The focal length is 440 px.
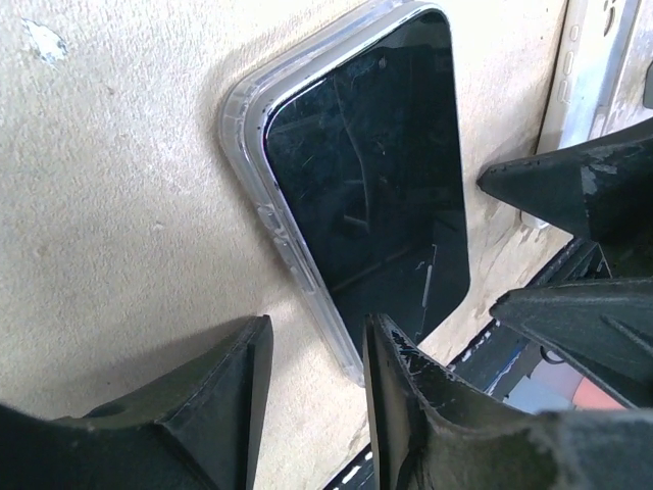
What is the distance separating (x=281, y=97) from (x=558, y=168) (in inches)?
6.19

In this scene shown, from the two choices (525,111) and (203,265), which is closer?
(203,265)

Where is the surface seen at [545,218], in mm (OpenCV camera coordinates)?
(116, -14, 227)

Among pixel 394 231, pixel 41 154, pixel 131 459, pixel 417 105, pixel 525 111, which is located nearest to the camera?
pixel 131 459

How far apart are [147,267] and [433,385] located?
0.078 m

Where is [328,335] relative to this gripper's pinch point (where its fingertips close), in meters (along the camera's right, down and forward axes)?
(0.003, 0.009, 0.022)

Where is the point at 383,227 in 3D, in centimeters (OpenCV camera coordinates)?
(2.0, -0.6, 15.2)

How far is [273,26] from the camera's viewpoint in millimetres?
115

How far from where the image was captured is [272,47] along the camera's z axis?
117 millimetres

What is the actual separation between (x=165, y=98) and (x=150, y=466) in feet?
0.265

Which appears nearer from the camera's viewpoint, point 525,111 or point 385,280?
point 385,280

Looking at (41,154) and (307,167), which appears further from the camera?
(307,167)

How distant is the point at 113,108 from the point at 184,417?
2.69 inches

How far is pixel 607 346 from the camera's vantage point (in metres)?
0.154

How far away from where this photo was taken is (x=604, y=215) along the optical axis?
0.712ft

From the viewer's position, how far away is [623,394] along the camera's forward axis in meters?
0.159

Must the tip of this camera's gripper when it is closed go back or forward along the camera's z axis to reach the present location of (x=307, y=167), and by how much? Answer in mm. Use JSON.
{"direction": "back", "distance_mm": 28}

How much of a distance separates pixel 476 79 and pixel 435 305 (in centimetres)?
10.1

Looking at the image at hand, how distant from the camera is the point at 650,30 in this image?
1.026 ft

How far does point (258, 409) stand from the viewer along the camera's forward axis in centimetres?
12.2

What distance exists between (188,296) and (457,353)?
0.219 m

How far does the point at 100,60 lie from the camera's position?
9.2cm

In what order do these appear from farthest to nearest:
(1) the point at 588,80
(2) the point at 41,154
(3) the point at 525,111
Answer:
(1) the point at 588,80 → (3) the point at 525,111 → (2) the point at 41,154

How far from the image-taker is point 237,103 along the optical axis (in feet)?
0.349

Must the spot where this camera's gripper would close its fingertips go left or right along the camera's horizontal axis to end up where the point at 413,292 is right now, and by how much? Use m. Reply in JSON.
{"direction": "right", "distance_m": 0.039}

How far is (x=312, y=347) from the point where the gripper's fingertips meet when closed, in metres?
0.035

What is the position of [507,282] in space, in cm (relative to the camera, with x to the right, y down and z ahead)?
(12.9, 2.6, 30.5)
